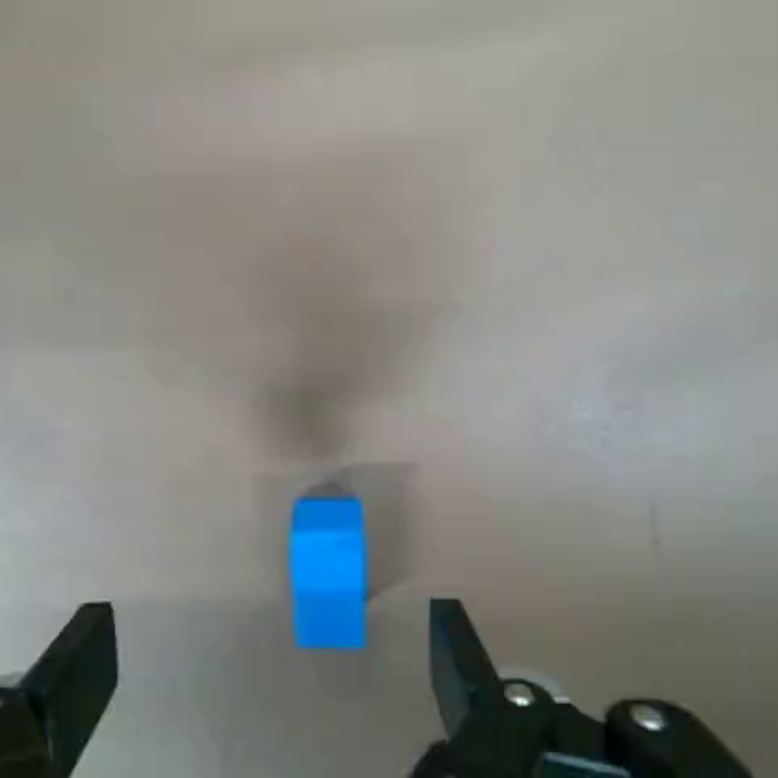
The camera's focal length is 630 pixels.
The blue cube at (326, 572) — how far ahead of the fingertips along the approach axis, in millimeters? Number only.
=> 9
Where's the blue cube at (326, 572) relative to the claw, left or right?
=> right
